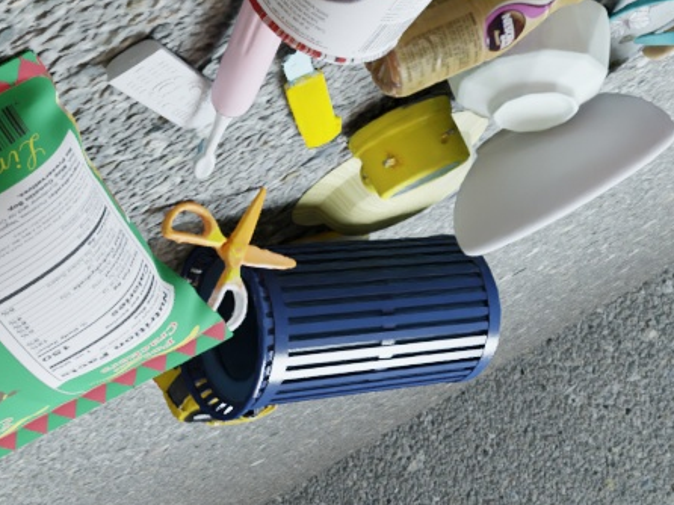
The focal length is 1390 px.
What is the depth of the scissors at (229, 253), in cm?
100.5
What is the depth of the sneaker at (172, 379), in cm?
122.4
